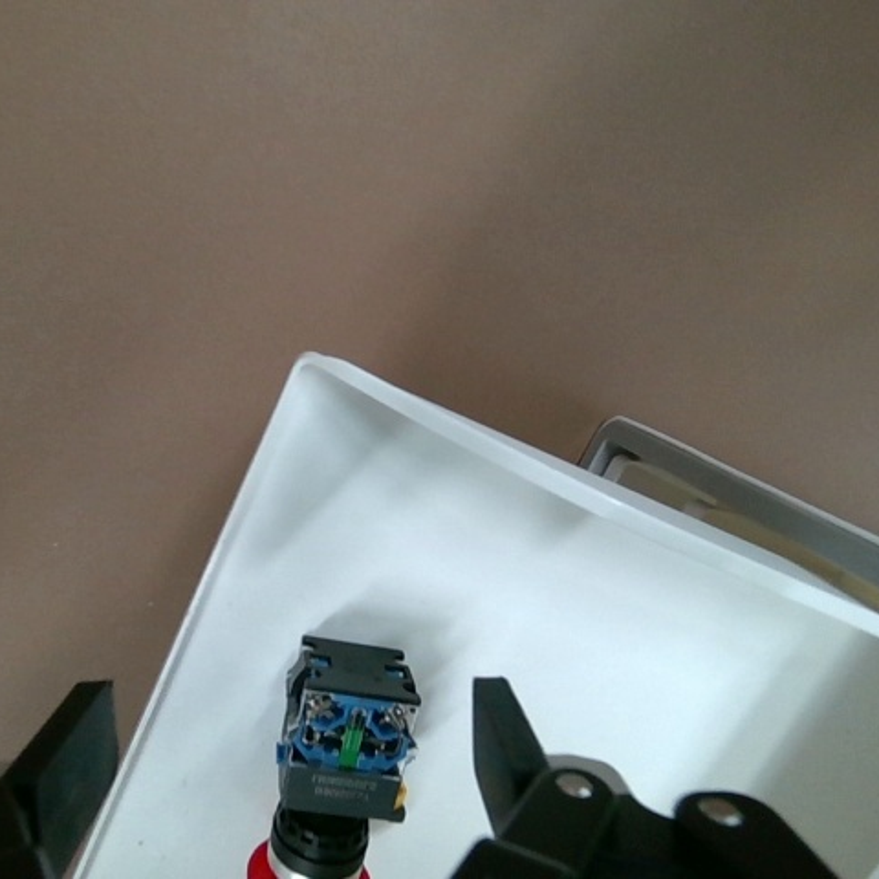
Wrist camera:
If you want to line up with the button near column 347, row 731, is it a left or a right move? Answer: right
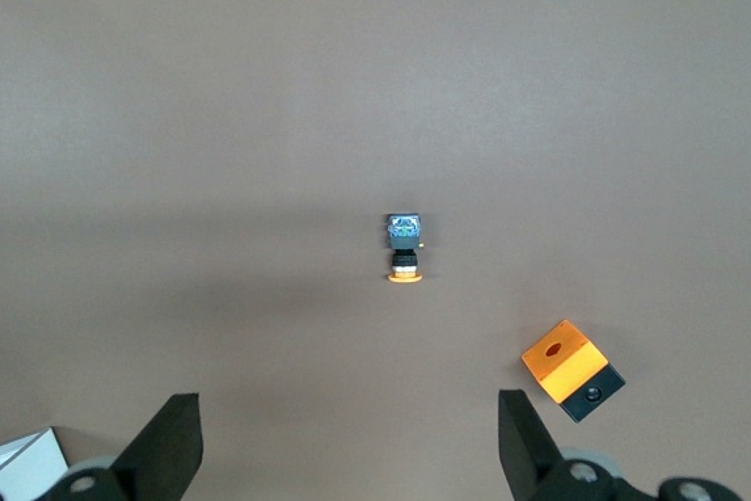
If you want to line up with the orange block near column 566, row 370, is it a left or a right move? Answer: right
